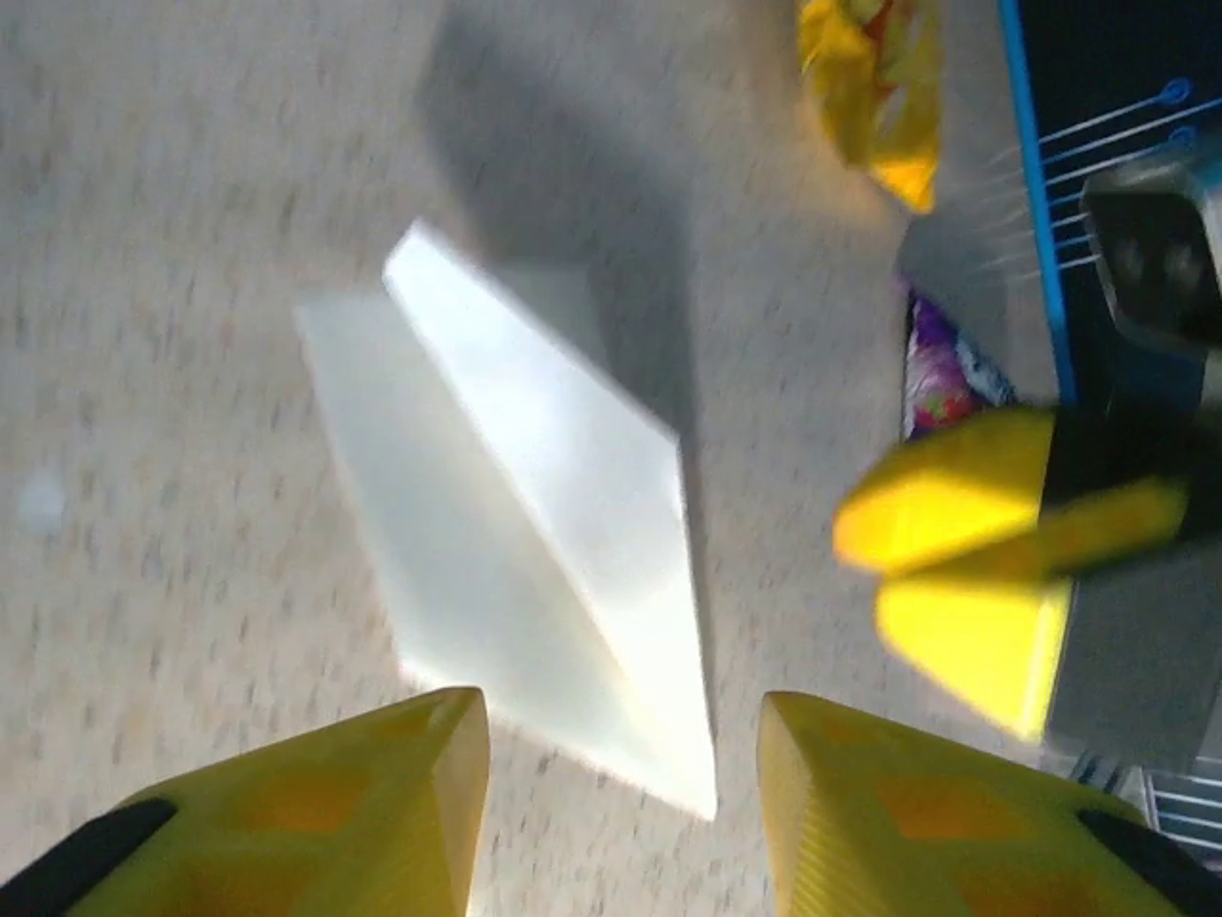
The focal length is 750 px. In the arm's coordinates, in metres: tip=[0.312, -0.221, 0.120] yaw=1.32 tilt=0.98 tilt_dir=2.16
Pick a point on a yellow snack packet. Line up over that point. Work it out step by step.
Yellow snack packet: pixel (871, 52)
Spot straight below the gripper: (295, 673)
Gap right in the image ≈ 0.193 m
Gap up in the image ≈ 0.241 m
Image right, in the arm's axes = (cos(yaw), sin(yaw)) = (cos(1.32), sin(1.32)) = (0.248, 0.969)
Image up, in the arm's axes = (-sin(yaw), cos(yaw)) = (-0.969, 0.248)
Move = gap right × image right + gap up × image up = 0.193 × (0.248, 0.969) + 0.241 × (-0.969, 0.248) = (-0.186, 0.247) m
New position = tip + move = (0.312, -0.221) + (-0.186, 0.247) = (0.126, 0.026) m
Length of the move = √((-0.186)² + 0.247²) = 0.309 m
Lined up already (within 0.02 m)? 0.309 ≥ 0.02, so no
